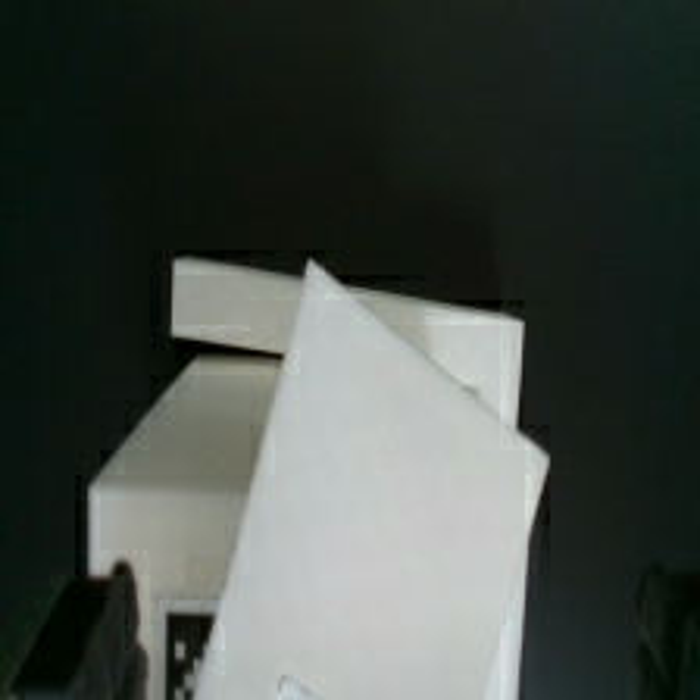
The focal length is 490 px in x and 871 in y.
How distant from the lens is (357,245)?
10.41 inches

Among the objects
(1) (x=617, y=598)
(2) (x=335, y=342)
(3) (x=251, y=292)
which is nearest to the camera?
(2) (x=335, y=342)

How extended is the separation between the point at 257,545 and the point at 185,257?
0.18 meters

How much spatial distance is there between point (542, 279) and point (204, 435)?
0.19 m

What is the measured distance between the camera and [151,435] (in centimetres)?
16.2

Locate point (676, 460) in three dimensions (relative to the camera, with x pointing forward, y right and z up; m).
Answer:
(0.289, 0.188, -0.038)

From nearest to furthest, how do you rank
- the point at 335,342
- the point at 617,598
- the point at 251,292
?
the point at 335,342
the point at 251,292
the point at 617,598

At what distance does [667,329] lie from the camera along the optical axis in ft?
0.93

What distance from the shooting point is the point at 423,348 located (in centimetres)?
24.3

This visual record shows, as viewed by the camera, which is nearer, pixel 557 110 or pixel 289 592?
pixel 289 592

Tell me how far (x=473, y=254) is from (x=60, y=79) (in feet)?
0.71

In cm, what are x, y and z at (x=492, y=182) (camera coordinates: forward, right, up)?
(26.9, 7.5, 4.9)

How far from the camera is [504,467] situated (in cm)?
10.6

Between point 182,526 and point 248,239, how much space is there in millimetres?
140

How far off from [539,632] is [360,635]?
0.22 metres

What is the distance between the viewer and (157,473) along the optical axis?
0.14 m

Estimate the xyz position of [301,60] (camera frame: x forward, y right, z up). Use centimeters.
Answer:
(25.6, -2.8, 8.3)

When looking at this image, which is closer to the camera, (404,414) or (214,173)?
(404,414)

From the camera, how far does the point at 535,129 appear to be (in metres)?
0.27

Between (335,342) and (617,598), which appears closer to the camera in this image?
(335,342)

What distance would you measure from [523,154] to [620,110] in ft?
0.18

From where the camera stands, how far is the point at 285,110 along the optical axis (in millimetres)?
257

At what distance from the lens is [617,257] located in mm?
278
